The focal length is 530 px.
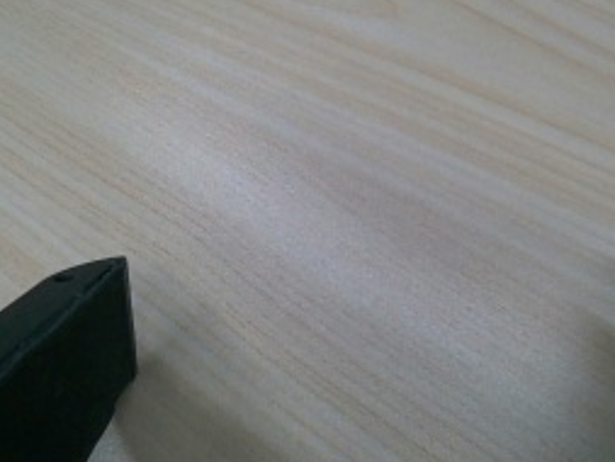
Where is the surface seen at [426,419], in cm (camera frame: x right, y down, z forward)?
(2.2, 3.4, 9.4)

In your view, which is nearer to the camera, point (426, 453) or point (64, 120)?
point (426, 453)

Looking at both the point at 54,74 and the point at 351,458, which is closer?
the point at 351,458

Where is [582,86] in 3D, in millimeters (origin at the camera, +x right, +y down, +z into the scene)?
(68, -36, 127)

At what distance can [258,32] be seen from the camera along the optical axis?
14.0cm

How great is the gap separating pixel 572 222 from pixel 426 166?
0.033 metres

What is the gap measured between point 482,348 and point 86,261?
8.1cm

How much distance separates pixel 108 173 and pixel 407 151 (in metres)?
0.068

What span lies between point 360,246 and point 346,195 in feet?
0.041

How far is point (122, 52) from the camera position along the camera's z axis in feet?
0.453

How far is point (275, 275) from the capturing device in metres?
0.108

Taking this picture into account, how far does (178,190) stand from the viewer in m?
0.118

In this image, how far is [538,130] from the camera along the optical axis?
0.122 m

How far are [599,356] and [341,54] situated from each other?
3.59 inches

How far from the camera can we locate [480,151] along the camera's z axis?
12.0 cm

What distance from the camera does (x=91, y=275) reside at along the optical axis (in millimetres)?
74

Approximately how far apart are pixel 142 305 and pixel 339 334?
4.0 cm

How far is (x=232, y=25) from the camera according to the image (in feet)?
0.463

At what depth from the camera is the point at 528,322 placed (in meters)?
0.101

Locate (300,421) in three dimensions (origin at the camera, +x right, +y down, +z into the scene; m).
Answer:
(-0.001, 0.034, 0.095)

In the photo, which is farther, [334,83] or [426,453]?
[334,83]
